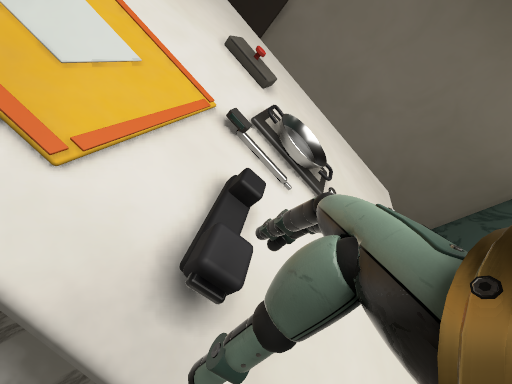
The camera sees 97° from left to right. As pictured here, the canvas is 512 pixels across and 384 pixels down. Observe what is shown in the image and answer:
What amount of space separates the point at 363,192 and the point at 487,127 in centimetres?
155.1

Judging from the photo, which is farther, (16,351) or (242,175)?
(16,351)

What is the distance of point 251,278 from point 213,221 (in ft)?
0.32

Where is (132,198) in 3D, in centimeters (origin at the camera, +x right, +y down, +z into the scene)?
(-13.8, 0.7, 25.4)

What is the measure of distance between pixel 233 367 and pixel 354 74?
2096 millimetres

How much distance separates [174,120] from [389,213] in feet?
1.15

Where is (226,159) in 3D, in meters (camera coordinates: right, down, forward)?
(-0.053, -0.058, 0.407)

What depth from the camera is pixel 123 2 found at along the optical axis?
1.404 feet

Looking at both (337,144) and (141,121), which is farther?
(337,144)

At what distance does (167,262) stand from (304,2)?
2.08 metres

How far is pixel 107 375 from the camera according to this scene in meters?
0.17

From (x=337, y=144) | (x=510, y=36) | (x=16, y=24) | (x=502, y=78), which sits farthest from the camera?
(x=502, y=78)

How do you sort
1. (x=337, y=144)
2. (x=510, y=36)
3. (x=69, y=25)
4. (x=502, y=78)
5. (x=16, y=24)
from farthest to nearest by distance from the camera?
(x=502, y=78)
(x=510, y=36)
(x=337, y=144)
(x=69, y=25)
(x=16, y=24)

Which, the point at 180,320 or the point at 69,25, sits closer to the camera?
the point at 180,320

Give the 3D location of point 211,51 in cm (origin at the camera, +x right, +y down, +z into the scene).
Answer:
(-12.0, -38.0, 61.3)

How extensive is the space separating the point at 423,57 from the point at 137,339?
2.17 m

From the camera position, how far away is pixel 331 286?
0.07 metres

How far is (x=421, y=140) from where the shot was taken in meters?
1.83

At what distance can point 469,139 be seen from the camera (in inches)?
67.73

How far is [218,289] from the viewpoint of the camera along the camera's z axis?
208 mm

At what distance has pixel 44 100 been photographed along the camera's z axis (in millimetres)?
237

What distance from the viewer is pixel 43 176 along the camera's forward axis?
20.8cm

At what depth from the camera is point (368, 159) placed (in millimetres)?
2040
